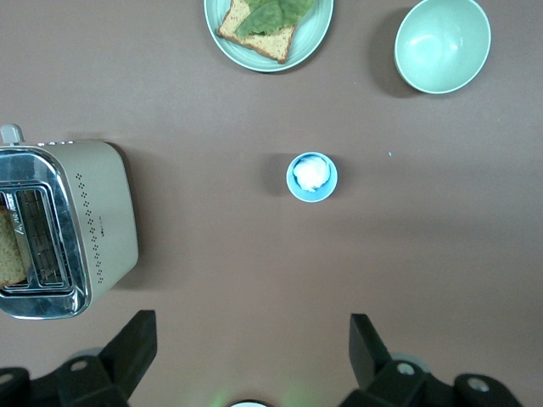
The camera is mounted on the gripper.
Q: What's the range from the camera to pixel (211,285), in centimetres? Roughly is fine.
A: 64 centimetres
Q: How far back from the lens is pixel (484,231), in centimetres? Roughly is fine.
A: 59 centimetres
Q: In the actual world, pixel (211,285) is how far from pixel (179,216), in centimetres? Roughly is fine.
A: 15 centimetres
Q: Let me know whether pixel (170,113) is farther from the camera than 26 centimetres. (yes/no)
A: Yes
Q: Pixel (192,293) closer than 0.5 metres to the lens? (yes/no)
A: No
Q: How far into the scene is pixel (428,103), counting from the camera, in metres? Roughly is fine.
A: 0.54 metres
